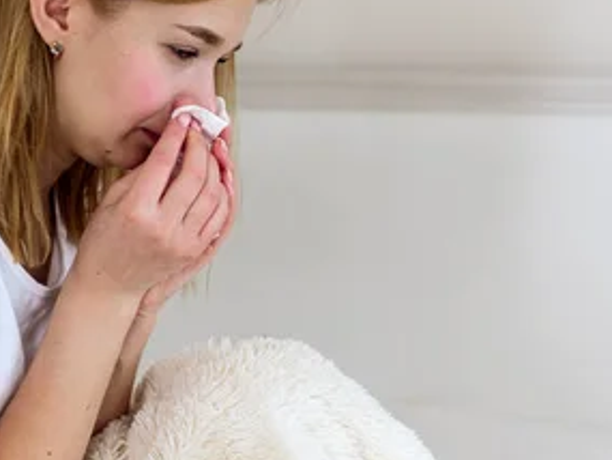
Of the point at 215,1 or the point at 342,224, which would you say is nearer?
the point at 215,1

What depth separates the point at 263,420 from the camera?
1054 millimetres

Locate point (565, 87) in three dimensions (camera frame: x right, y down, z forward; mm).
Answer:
(308, -170, 1767)

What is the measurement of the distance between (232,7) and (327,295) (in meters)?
0.78

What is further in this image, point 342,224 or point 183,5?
point 342,224

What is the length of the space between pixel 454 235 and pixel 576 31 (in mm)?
286

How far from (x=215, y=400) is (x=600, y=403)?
85 cm

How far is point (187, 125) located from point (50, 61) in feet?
0.39

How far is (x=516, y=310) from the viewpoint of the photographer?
181 centimetres

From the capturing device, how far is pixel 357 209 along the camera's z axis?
71.4 inches

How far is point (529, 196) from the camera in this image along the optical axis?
5.85 ft

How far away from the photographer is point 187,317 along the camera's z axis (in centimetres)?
188

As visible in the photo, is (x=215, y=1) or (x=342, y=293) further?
(x=342, y=293)

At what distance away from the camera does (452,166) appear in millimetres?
1795

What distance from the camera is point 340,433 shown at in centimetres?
109

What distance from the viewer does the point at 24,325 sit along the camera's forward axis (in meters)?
1.14

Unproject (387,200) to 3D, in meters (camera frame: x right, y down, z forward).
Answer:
(0.10, -0.04, 1.81)

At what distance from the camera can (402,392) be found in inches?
72.4

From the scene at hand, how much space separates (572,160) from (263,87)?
0.39 meters

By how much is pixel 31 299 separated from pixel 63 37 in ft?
0.68

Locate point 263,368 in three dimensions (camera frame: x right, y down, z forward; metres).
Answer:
(-0.03, 0.10, 1.10)
